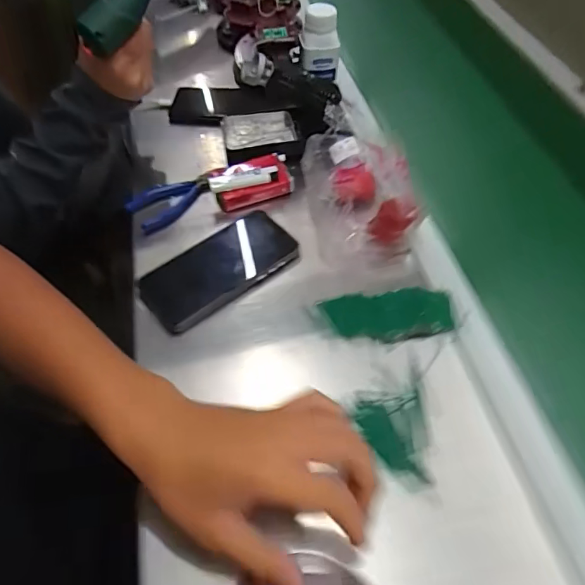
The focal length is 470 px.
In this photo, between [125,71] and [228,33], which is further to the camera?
[228,33]

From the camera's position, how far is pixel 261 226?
1.725 ft

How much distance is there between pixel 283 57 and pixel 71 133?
1.098 ft

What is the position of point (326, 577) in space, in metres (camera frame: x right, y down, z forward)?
(0.023, 0.199, 0.340)

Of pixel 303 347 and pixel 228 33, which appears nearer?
pixel 303 347

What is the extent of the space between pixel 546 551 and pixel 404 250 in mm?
293

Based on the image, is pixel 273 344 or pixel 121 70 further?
pixel 121 70

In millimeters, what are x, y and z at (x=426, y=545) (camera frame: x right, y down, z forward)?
(99, 188, 360)

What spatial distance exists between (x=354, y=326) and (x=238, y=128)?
1.135ft

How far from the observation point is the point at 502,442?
0.410 m

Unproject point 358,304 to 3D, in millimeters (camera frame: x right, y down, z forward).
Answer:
(64, 11, 469)

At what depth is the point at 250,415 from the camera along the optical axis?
0.329m

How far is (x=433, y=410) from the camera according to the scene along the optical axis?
41.8 cm

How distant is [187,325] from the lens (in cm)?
46.2

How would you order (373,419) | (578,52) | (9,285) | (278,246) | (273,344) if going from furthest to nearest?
(578,52)
(278,246)
(273,344)
(373,419)
(9,285)

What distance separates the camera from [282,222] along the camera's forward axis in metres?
0.533

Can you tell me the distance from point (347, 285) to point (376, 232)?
6.7cm

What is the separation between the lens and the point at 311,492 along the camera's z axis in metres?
0.291

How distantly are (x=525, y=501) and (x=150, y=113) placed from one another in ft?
2.175

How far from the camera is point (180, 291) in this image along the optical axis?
1.588 ft

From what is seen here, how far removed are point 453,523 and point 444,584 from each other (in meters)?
0.042

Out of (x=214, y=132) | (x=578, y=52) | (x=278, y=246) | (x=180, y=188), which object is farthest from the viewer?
(x=578, y=52)

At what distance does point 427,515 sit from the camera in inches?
14.61
